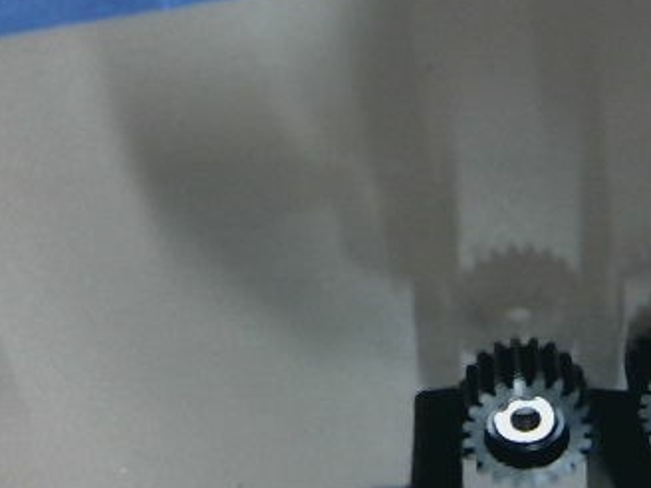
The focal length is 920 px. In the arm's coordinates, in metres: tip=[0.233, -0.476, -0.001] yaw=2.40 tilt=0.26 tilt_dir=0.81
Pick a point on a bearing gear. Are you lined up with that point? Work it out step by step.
Bearing gear: pixel (528, 431)
Going straight down, the gripper lands at: (523, 448)
Error right in the image ≈ 0.000 m
Error up in the image ≈ 0.007 m
Image right, in the arm's axes = (cos(yaw), sin(yaw)) = (cos(2.40), sin(2.40)) = (-0.737, 0.675)
Image up, in the arm's axes = (-sin(yaw), cos(yaw)) = (-0.675, -0.737)
Move = error right × image right + error up × image up = 0.000 × (-0.737, 0.675) + 0.007 × (-0.675, -0.737) = (-0.005, -0.005) m
New position = tip + move = (0.233, -0.476) + (-0.005, -0.005) = (0.228, -0.481) m
Length of the move = √((-0.005)² + (-0.005)²) = 0.007 m
Lined up (within 0.02 m)? 0.007 < 0.02, so yes
